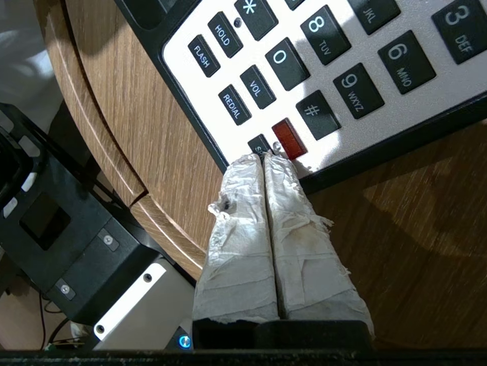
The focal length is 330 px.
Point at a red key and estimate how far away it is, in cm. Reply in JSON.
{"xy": [288, 139], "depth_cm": 12.2}
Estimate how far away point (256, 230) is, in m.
0.09
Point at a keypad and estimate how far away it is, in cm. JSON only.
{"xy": [363, 50], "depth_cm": 9.7}
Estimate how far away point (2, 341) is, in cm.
151.4
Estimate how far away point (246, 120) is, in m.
0.13
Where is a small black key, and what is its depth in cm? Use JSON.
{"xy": [258, 145], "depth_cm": 12.9}
